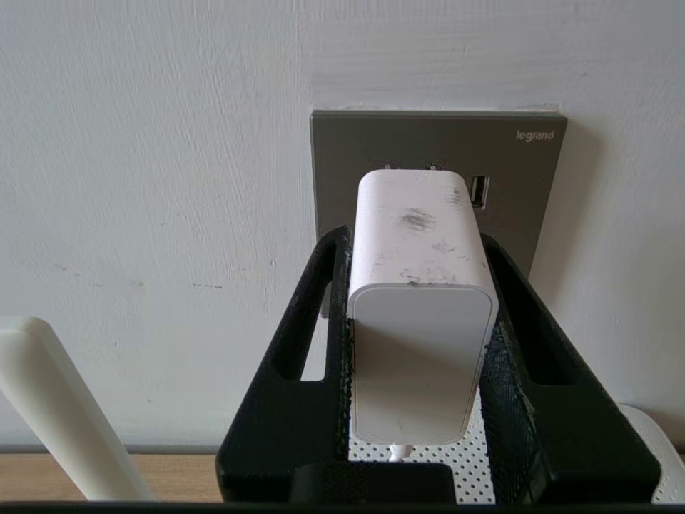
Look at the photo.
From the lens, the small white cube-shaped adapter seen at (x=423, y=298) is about 4 in away.
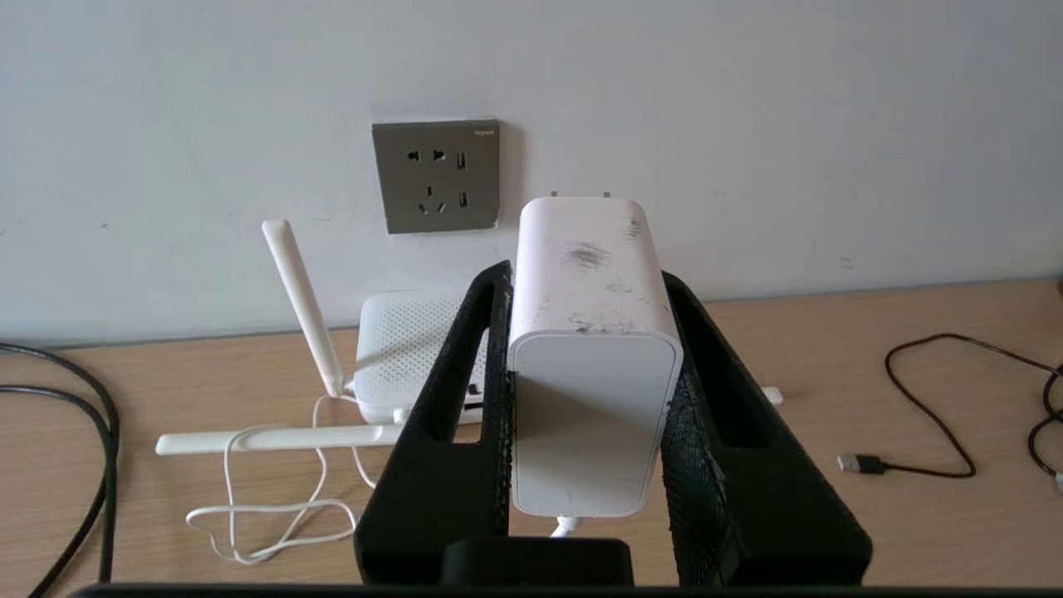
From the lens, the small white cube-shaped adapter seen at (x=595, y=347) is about 4 in away.
